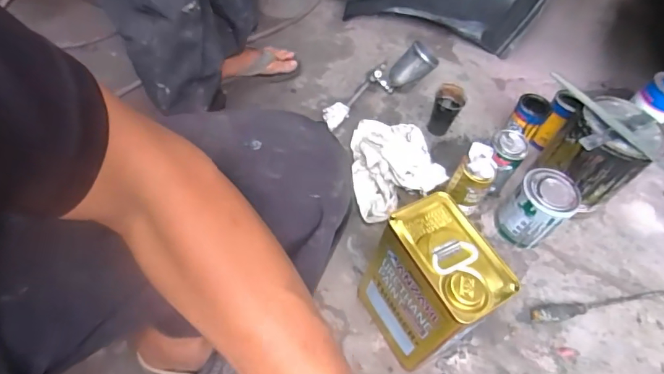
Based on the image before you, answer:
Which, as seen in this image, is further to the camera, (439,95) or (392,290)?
(439,95)

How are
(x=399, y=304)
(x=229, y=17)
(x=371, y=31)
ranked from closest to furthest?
(x=399, y=304) < (x=229, y=17) < (x=371, y=31)

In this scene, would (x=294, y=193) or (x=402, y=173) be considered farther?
(x=402, y=173)

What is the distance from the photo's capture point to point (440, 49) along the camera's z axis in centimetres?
121.7

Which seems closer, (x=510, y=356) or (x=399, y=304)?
(x=399, y=304)

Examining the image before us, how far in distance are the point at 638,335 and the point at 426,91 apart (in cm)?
66.4

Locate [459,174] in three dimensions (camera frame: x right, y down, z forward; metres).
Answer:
(0.237, -0.024, 0.813)

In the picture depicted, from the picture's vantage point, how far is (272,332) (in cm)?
24.8

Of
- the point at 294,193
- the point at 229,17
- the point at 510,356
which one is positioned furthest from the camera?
the point at 229,17

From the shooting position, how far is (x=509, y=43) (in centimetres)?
118.1

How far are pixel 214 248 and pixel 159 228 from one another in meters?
0.04

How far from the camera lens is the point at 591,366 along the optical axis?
29.34 inches

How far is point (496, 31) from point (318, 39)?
1.569ft

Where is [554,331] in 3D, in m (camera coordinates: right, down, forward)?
(0.395, 0.256, 0.772)

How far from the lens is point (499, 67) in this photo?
121.3 centimetres

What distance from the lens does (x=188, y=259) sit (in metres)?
0.25

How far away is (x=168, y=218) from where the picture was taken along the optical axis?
0.25m

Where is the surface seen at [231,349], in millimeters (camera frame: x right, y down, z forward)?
(-59, 96, 258)

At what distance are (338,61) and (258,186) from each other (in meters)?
0.90

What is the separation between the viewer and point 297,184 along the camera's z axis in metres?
0.32

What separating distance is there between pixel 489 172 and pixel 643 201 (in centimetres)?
44.5

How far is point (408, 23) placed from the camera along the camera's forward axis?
4.096 ft

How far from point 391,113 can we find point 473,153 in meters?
0.30
